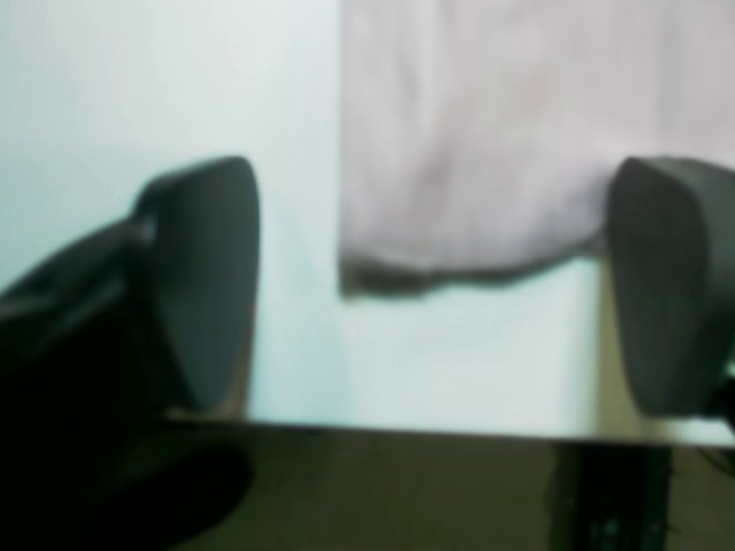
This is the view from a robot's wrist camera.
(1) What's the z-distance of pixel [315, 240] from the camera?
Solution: 0.126 m
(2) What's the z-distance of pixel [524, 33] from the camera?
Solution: 0.115 m
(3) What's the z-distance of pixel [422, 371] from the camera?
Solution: 0.128 m
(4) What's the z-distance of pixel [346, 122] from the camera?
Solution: 0.122 m
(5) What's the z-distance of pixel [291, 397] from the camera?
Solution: 0.131 m
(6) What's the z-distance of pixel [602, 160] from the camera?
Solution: 0.116 m
